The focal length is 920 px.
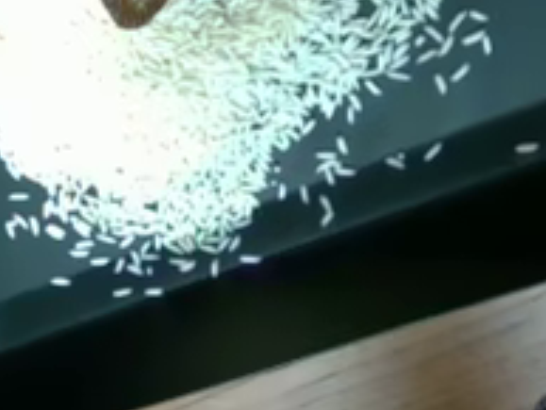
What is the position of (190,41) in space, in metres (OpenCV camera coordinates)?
(-0.024, -0.047, 0.261)

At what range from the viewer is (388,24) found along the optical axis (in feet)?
0.855

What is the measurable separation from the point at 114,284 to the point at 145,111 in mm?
66

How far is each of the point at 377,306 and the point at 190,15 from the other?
0.329 ft

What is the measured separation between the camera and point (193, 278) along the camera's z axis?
307 millimetres

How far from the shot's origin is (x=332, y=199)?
291 mm

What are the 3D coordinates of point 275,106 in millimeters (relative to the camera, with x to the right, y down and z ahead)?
(0, -29, 273)

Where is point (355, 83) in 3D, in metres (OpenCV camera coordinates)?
(0.023, -0.035, 0.270)

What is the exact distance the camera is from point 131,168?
0.930 ft

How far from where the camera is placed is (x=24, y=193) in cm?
28.8

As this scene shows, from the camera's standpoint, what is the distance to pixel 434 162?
28.5 centimetres

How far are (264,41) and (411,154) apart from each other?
2.24 inches

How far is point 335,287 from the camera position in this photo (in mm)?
290

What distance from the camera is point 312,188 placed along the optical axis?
0.289 metres

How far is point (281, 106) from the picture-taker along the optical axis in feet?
0.897
